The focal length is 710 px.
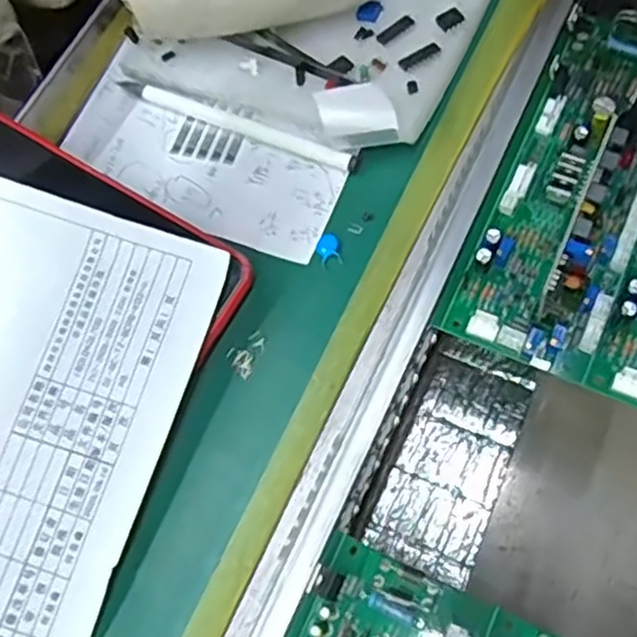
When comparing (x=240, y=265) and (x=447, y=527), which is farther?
(x=447, y=527)

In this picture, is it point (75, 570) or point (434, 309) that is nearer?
point (75, 570)

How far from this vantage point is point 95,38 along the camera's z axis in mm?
351

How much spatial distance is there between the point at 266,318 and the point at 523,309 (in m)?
0.11

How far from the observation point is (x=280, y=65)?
32.3 cm

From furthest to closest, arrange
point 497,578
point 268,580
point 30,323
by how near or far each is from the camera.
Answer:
1. point 497,578
2. point 30,323
3. point 268,580

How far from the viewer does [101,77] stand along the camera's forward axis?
35.0cm

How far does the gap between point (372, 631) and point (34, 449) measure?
5.61 inches

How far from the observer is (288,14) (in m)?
0.31

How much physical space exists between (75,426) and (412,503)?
0.571ft

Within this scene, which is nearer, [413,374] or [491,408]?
[413,374]

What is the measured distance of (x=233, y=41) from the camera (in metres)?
0.33

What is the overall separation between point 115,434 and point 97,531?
3.5 cm

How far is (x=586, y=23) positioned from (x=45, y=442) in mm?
305

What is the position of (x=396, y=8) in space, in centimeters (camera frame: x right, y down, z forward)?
(3.7, -14.6, 32.8)

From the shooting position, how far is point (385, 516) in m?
0.36

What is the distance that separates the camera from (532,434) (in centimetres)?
37.8

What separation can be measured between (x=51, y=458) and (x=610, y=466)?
27.3 centimetres

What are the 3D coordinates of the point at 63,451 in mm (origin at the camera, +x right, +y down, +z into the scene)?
(-96, 50, 276)

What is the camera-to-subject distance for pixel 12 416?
27.8 cm

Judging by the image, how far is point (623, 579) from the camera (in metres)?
0.34

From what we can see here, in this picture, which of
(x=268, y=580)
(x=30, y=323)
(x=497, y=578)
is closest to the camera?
(x=268, y=580)

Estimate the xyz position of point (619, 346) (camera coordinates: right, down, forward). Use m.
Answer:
(0.120, 0.011, 0.277)
